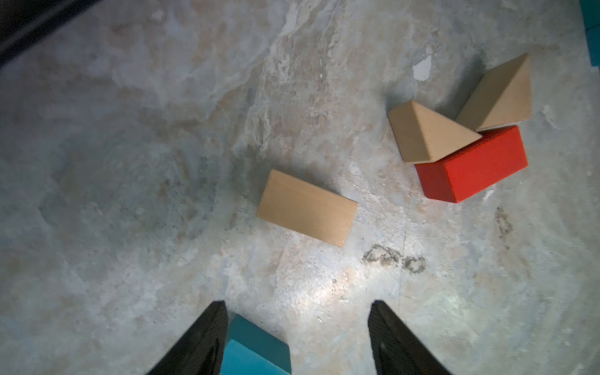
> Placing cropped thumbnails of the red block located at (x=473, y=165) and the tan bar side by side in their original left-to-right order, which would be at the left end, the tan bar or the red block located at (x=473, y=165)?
the tan bar
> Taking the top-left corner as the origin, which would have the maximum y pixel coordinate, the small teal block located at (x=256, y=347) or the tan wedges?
the small teal block
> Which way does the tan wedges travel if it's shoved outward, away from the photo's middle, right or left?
right
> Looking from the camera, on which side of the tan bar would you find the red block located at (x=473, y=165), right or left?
right
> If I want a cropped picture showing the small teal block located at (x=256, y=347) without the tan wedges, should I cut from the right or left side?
right
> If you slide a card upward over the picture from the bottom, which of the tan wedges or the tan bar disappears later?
the tan wedges
